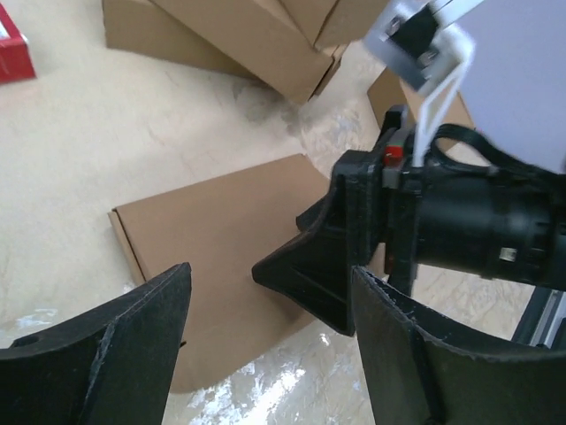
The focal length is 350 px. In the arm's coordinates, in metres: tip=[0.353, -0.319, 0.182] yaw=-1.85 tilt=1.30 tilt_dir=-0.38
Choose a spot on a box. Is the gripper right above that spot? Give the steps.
Box: at (218, 225)
Going straight down, the gripper lands at: (222, 311)
Offset right in the image ≈ -0.005 m
Offset up in the image ≈ 0.070 m
Image right, in the arm's axes = (cos(yaw), sin(yaw)) = (cos(-1.85), sin(-1.85)) = (-0.276, -0.961)
Image up, in the arm's axes = (-sin(yaw), cos(yaw)) = (0.961, -0.276)
Move = offset right · image right + offset up · image up = -0.005 · (-0.276, -0.961) + 0.070 · (0.961, -0.276) = (0.069, -0.015) m
Target = tip + move = (0.353, -0.319) + (0.069, -0.015) = (0.422, -0.334) m
Length of the move = √(0.069² + (-0.015)²) = 0.071 m
Lined up (within 0.02 m)? 0.071 ≥ 0.02, so no
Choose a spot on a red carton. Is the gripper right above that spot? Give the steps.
Red carton: at (16, 66)
Going straight down, the gripper lands at: (222, 311)
Offset right in the image ≈ -0.191 m
Offset up in the image ≈ 0.205 m
Image right, in the arm's axes = (cos(yaw), sin(yaw)) = (cos(-1.85), sin(-1.85)) = (-0.276, -0.961)
Image up, in the arm's axes = (-sin(yaw), cos(yaw)) = (0.961, -0.276)
Move = offset right · image right + offset up · image up = -0.191 · (-0.276, -0.961) + 0.205 · (0.961, -0.276) = (0.250, 0.127) m
Target = tip + move = (0.353, -0.319) + (0.250, 0.127) = (0.603, -0.192) m
Length of the move = √(0.250² + 0.127²) = 0.280 m
Lined up (within 0.02 m)? 0.280 ≥ 0.02, so no
